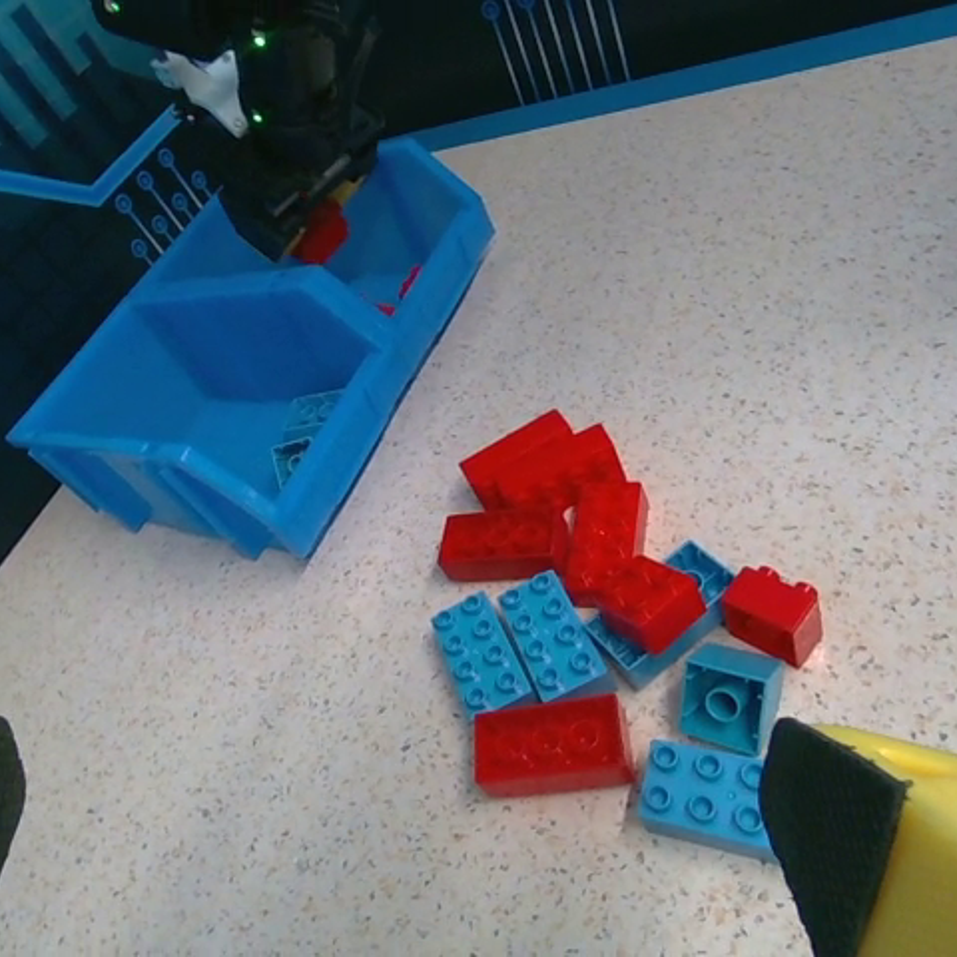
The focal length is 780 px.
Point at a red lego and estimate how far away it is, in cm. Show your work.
Position in the image: (567, 746)
Endpoints: (474, 759), (628, 738)
Size in pixels = √((628 - 474)² + (759 - 738)²) = 155 px
True size ≈ 6.6 cm
Distance from the camera = focal length · true size / size in pixels = 780 · 6.6 / 155 = 33.2 cm
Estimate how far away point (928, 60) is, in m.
0.528
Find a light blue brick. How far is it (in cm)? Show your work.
Position in the image: (730, 696)
Endpoints: (717, 744), (741, 650)
Size in pixels = √((741 - 717)² + (744 - 650)²) = 97 px
True size ≈ 3.9 cm
Distance from the camera = focal length · true size / size in pixels = 780 · 3.9 / 97 = 31.4 cm
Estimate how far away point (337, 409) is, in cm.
48.9
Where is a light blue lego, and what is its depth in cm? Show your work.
Position in the image: (700, 792)
Endpoints: (704, 843), (724, 754)
Size in pixels = √((724 - 704)² + (843 - 754)²) = 91 px
True size ≈ 3.3 cm
Distance from the camera = focal length · true size / size in pixels = 780 · 3.3 / 91 = 28.3 cm
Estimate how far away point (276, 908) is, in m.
0.358
